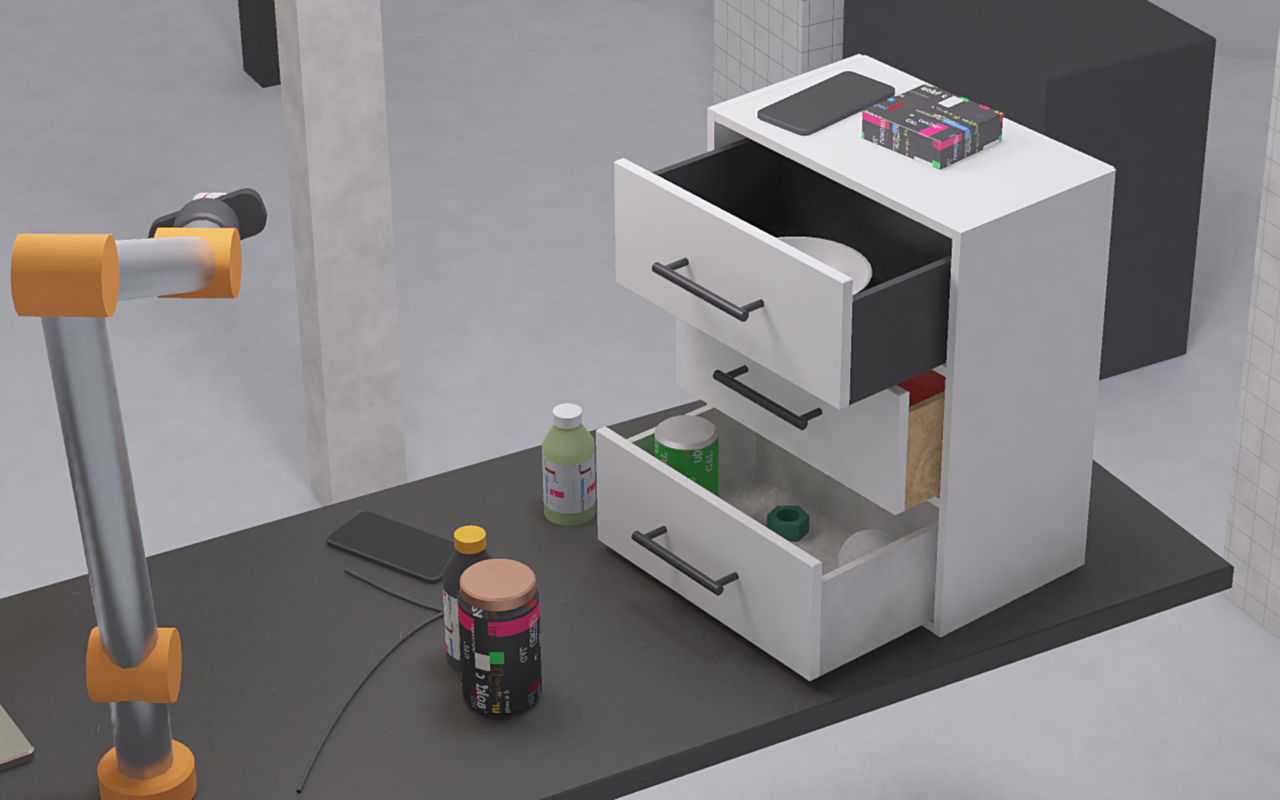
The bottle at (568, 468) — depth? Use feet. In camera coordinates, the bottle at (568, 468) has a depth of 10.2 ft.
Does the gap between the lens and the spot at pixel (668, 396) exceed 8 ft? Yes.
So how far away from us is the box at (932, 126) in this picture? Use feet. Measured from the camera, the box at (932, 126) is 9.4 ft away.
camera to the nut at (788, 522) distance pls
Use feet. Measured from the camera, the nut at (788, 522) is 10.1 ft away.
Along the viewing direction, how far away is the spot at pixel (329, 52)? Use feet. The spot at pixel (329, 52) sits 13.9 ft from the camera.
